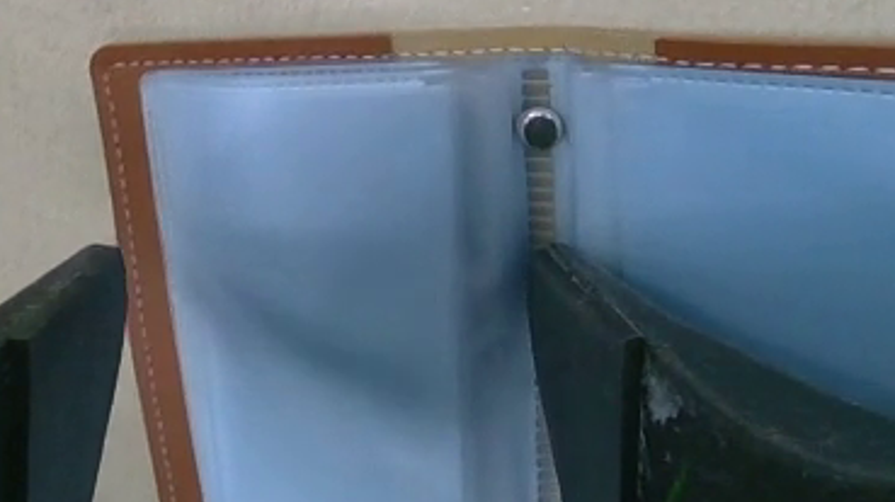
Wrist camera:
Q: Suppose you drive the end effector forward by 20 mm. Would you still come up short of the brown leather cover at 120,66? True or false?
A: true
Q: Is the card holder at 859,214 within a radius of 200 mm around the gripper fingertips? True or false?
A: true
Q: State the lateral offset of the brown leather cover at 120,66 with respect to the gripper tips. I need it in mm. Reply in plain English.
A: In the left-right direction, the brown leather cover at 120,66 is displaced from the claw by 38 mm to the left.
